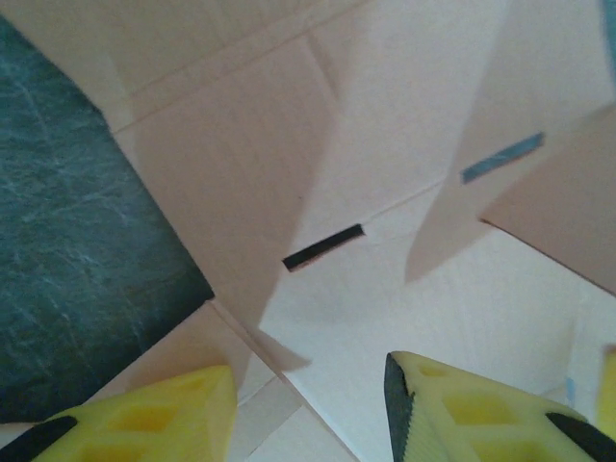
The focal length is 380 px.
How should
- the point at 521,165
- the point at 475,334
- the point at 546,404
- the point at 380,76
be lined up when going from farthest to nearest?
the point at 475,334 > the point at 521,165 > the point at 380,76 > the point at 546,404

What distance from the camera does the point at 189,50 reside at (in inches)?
2.92

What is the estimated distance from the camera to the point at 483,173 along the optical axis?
0.339 ft

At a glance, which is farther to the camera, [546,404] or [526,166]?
[526,166]

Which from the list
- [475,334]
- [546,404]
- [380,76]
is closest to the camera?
[546,404]

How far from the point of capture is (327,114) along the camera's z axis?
3.37 inches

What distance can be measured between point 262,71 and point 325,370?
3.37 inches

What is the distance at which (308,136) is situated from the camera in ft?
0.284

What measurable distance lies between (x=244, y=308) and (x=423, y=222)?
0.176 ft

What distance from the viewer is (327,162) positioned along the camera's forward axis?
9.0cm

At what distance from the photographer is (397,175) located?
97 millimetres

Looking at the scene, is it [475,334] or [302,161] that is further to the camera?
[475,334]

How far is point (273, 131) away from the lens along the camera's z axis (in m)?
0.084

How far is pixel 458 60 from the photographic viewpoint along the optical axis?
89 millimetres

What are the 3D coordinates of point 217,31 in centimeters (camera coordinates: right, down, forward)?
(-1.7, -3.9, 7.4)

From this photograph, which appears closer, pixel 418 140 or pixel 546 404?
pixel 546 404

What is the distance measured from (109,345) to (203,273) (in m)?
0.027

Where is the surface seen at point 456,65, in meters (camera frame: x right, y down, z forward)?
(0.036, -0.039, 0.089)

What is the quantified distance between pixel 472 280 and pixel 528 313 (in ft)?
0.113

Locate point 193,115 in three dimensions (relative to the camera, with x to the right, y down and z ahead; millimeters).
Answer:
(-23, -24, 79)

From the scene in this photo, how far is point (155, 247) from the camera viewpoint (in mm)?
88

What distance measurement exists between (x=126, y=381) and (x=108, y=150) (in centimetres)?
5.2

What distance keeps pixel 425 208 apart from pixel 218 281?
58 mm
